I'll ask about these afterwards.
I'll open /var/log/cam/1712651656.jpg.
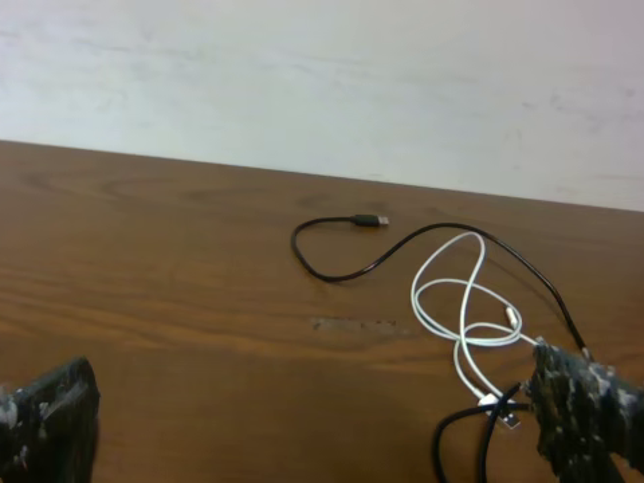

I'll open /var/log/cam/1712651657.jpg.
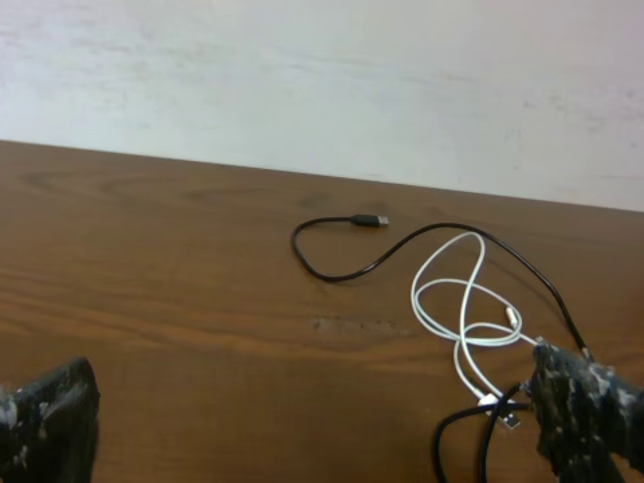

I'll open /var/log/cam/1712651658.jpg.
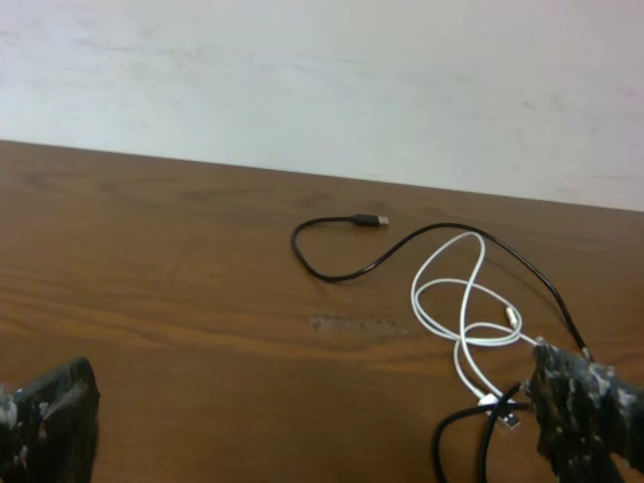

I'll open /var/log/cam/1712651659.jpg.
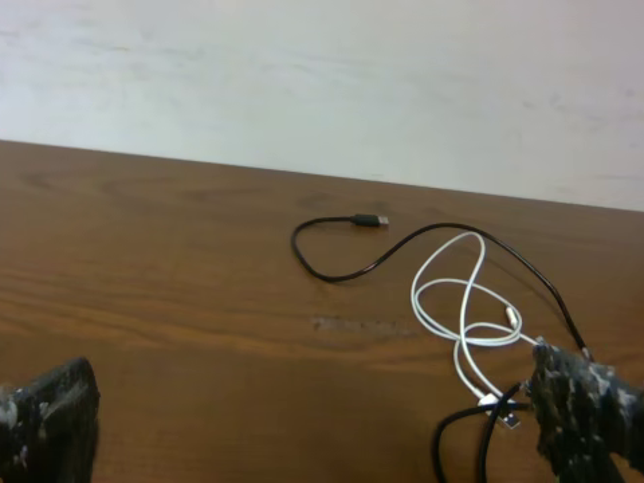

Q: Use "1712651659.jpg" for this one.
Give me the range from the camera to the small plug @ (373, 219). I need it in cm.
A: It's 49.8 centimetres away.
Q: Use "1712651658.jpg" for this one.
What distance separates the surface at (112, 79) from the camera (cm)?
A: The surface at (112, 79) sits about 53.2 centimetres away.
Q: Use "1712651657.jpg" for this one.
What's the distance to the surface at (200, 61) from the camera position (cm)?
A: Around 52.1 centimetres.
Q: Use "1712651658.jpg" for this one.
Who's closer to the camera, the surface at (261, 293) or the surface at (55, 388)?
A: The surface at (55, 388), I think.
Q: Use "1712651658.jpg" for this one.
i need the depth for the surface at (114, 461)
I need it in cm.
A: Close to 23.7 centimetres.
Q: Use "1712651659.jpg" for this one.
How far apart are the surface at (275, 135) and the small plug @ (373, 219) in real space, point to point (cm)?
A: Close to 17.9 centimetres.
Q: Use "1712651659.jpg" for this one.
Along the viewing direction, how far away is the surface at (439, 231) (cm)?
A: The depth is 51.3 centimetres.
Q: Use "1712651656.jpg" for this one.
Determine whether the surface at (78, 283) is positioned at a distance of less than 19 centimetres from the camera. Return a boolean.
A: False
